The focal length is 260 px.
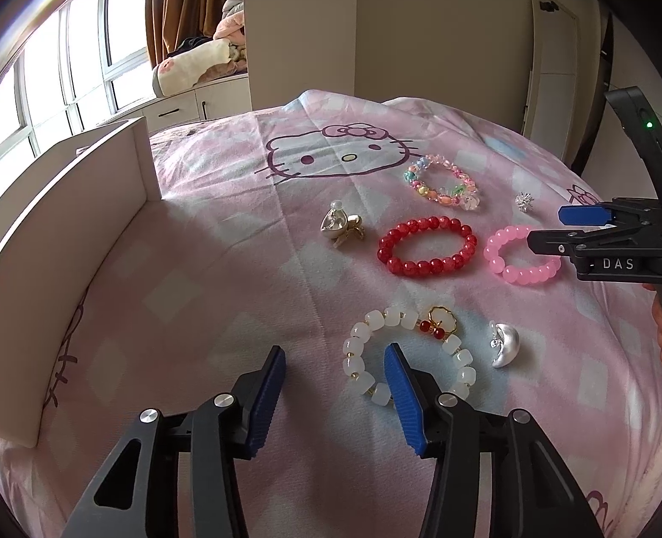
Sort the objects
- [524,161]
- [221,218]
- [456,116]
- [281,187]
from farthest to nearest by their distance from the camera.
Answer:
1. [456,116]
2. [524,161]
3. [281,187]
4. [221,218]

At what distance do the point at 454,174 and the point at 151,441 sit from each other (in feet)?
0.96

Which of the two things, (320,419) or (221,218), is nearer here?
(320,419)

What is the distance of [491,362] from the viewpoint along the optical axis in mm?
116

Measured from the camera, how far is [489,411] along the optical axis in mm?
98

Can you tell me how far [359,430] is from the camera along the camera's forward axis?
0.318 ft

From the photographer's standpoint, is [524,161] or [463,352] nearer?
[463,352]

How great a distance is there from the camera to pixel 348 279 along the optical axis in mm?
156

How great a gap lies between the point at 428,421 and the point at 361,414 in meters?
0.04

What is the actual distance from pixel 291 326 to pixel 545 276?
0.19m

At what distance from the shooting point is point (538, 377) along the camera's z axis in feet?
0.35

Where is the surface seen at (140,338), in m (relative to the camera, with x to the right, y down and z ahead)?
(-0.117, 0.040, 0.124)

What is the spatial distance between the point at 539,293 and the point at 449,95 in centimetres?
108.1

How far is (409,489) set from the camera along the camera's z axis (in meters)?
0.08

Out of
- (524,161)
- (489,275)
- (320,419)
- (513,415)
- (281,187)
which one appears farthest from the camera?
(524,161)

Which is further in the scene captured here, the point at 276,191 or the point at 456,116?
the point at 456,116

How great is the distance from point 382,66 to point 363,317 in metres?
1.02

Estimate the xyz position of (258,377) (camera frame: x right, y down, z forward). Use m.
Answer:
(-0.027, 0.040, 0.088)

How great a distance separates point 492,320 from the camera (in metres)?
0.13

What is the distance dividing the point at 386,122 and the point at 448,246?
0.22m

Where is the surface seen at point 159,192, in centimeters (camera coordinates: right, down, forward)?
(-18.7, -8.8, 23.3)

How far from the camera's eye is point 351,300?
5.73 inches

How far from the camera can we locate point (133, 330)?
5.01 inches
